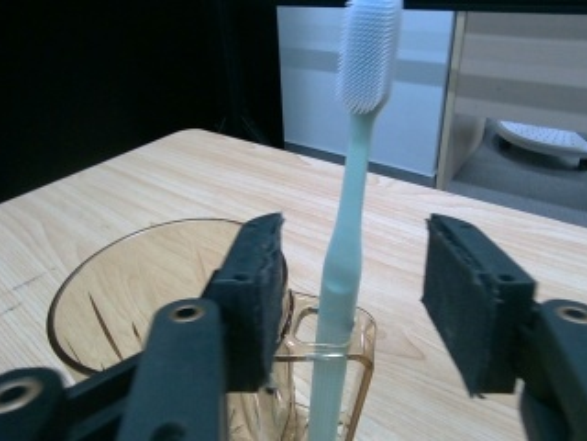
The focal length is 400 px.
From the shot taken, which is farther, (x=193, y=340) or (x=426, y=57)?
(x=426, y=57)

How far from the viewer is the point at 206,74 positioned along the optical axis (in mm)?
1528

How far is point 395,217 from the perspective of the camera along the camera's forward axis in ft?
1.114

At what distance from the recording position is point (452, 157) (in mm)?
1494

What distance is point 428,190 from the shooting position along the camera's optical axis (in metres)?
0.375

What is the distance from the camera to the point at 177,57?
1.414 metres

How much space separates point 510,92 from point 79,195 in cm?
125.1

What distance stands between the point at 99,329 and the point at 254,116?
4.978 ft

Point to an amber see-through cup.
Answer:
(116, 267)

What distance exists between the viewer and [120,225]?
14.31 inches

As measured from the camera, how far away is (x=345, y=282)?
10.1cm

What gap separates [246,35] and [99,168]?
1.143 meters

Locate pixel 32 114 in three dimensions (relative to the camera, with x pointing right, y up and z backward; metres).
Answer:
(-0.714, 0.290, -1.137)

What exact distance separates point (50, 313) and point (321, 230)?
9.02 inches

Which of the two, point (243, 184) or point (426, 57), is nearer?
point (243, 184)

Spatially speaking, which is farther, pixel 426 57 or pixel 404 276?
pixel 426 57

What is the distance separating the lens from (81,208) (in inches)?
15.55

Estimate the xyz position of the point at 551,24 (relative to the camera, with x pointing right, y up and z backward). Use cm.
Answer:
(72.1, 54.7, -106.0)

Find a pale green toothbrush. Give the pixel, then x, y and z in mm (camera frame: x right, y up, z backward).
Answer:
(349, 239), at (14, -5, -98)
